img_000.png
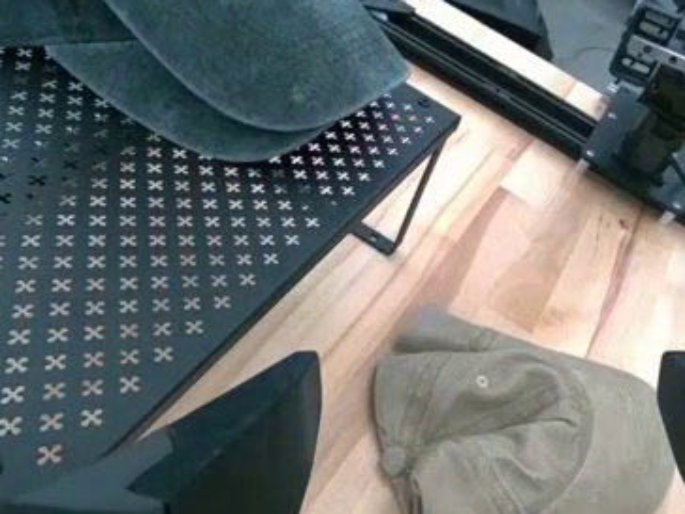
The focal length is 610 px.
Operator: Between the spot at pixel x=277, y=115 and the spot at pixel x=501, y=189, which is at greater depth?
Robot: The spot at pixel x=501, y=189, it's more distant.
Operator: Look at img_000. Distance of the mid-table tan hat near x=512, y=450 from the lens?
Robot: Around 33.6 cm.
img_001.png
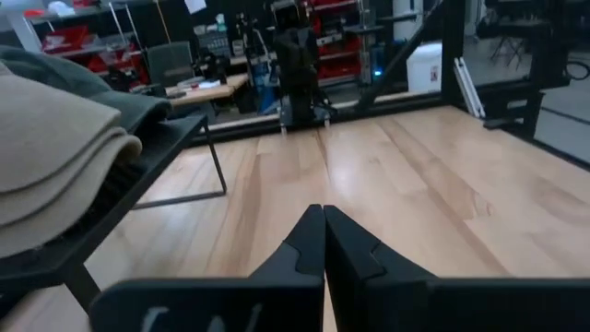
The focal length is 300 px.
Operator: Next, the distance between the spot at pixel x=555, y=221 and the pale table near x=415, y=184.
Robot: About 16.0 cm, straight-line.
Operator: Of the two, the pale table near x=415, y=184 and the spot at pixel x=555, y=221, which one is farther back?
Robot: The pale table near x=415, y=184 is farther.
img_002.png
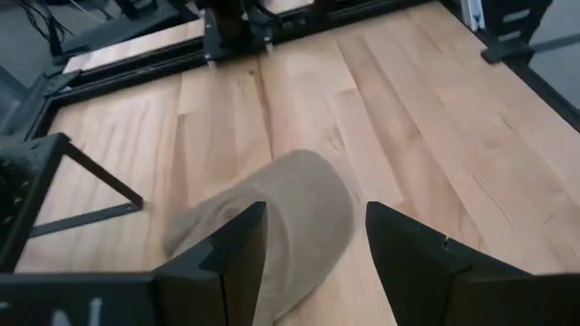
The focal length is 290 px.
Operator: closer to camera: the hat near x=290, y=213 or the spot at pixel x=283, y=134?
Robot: The hat near x=290, y=213 is closest.
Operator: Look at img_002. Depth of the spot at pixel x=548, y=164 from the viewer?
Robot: Looks like 29.9 cm.
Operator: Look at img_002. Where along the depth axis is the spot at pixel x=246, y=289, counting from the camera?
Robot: 7.6 cm, roughly.
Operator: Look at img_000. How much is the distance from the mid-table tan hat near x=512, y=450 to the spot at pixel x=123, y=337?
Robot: Around 22.0 cm, point to point.
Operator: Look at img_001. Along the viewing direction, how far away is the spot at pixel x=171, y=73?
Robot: Roughly 292.4 cm from the viewpoint.
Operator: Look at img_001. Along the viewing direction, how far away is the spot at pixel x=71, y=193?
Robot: Close to 18.8 cm.
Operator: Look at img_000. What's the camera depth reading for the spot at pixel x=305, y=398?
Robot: 9.8 cm, roughly.
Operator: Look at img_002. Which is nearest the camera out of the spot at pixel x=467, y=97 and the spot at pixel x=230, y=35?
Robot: I'd say the spot at pixel x=467, y=97.
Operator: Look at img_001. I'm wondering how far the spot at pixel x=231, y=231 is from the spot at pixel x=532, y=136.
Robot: Roughly 52.0 cm.
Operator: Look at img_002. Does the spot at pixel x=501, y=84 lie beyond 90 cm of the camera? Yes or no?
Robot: no
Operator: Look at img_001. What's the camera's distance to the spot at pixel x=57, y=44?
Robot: Maybe 408.4 cm.
